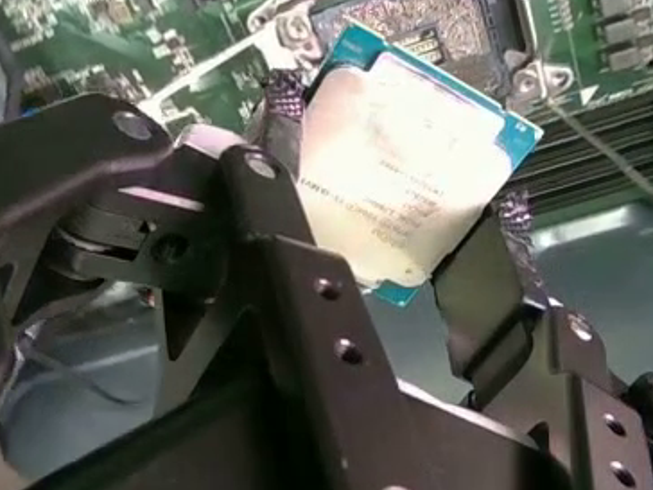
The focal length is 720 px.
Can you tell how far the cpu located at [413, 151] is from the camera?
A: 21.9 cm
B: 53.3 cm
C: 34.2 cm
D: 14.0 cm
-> D
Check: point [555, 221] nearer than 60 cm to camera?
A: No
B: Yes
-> B
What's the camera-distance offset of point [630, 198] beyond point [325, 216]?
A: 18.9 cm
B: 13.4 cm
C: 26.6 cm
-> B
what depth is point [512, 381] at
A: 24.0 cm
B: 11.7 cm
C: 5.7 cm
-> B
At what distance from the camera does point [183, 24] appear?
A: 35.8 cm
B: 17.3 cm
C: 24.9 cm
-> C
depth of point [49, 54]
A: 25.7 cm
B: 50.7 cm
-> A
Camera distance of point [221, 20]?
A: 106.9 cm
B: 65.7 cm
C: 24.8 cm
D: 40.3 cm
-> C
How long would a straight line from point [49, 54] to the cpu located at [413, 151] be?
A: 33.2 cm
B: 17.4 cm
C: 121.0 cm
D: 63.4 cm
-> B
